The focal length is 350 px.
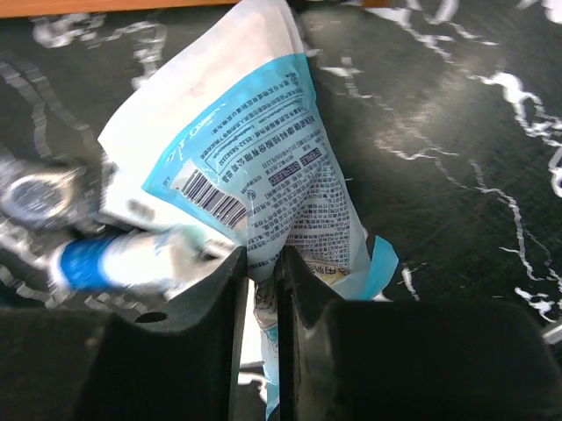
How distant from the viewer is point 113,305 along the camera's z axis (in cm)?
26.3

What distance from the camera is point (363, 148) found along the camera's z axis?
0.187 meters

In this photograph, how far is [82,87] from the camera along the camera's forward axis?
0.194 m

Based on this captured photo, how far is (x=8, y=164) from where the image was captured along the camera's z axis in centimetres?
22.2

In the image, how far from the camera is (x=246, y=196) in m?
0.131

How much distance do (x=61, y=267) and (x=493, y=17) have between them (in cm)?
26.5

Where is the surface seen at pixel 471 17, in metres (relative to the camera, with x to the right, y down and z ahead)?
(0.086, -0.089, 0.155)

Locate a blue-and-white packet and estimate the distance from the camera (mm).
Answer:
(263, 167), 130 mm

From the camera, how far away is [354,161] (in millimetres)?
190

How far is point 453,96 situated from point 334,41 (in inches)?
2.56

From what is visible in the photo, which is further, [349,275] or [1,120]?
[1,120]

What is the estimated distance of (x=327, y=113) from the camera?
0.596ft

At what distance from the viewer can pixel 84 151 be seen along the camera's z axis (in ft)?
0.691

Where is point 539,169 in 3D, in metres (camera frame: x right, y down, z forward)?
(0.135, -0.023, 0.178)

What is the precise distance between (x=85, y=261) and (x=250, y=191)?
0.436 feet

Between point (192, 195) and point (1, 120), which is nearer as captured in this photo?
point (192, 195)

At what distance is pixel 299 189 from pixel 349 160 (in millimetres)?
67

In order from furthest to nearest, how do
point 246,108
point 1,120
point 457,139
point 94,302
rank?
1. point 94,302
2. point 1,120
3. point 457,139
4. point 246,108
